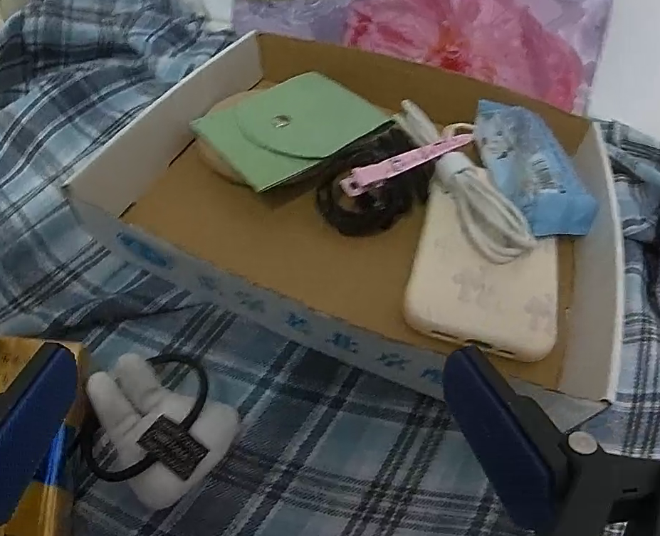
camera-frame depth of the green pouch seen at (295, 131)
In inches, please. Approx. 8.8 in.
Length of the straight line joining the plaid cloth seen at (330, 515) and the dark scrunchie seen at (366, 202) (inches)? Approx. 5.3 in.
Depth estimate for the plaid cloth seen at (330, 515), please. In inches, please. Approx. 5.4 in.
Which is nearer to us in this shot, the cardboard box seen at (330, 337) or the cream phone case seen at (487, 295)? The cardboard box.
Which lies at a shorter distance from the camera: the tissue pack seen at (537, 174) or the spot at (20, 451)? The spot at (20, 451).
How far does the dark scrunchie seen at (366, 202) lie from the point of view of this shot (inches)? Approx. 8.0 in.
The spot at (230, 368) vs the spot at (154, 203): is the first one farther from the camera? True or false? False.
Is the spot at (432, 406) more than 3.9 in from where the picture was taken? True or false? True.
